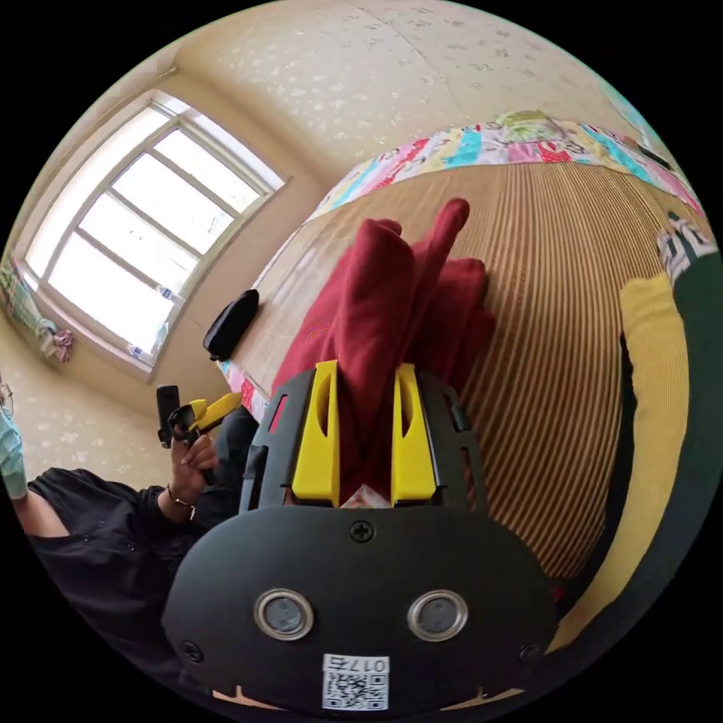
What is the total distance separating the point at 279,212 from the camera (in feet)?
5.17

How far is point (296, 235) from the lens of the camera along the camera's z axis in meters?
1.20

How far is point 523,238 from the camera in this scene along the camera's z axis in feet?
0.93

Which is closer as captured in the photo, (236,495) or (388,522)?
(388,522)

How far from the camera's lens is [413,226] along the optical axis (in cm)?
48.2

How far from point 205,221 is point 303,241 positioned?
133.9cm

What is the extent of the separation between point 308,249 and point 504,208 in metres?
0.82

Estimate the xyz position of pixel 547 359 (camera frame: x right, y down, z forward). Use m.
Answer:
(0.230, -0.012, 0.204)

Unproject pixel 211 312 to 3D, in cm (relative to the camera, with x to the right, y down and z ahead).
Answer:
(-128.2, -48.2, 148.6)

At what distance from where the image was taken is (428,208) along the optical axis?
1.592 feet

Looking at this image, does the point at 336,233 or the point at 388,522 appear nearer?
the point at 388,522

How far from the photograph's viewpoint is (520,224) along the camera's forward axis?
298 millimetres

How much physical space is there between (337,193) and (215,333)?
4.211 ft

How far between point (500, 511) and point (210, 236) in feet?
7.90

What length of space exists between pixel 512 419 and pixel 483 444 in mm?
45

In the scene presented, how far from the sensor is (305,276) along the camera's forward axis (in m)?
0.73

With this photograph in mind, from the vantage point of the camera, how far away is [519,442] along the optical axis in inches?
7.57

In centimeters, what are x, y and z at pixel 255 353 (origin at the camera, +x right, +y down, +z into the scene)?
(-38.0, -5.6, 69.4)

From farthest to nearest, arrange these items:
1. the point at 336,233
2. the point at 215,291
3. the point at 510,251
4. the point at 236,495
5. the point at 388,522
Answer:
1. the point at 215,291
2. the point at 336,233
3. the point at 236,495
4. the point at 510,251
5. the point at 388,522

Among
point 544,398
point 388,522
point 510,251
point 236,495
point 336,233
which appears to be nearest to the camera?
point 388,522

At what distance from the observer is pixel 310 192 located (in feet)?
5.45

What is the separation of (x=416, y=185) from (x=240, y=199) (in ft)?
6.33

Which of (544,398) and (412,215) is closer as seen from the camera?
(544,398)
